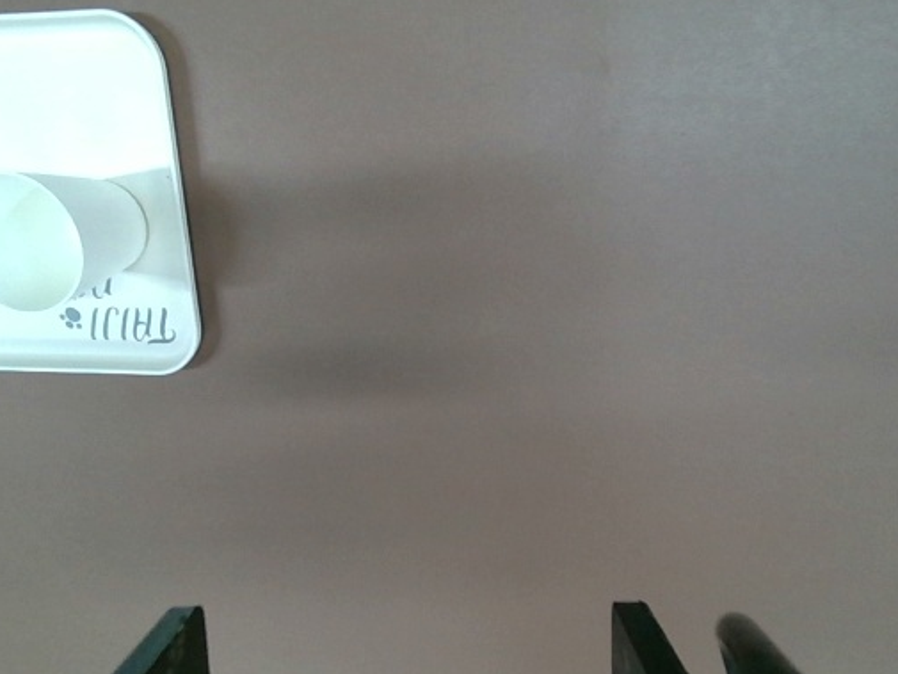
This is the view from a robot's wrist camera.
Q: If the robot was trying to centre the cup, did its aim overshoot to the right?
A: yes
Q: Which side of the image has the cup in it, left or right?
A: left
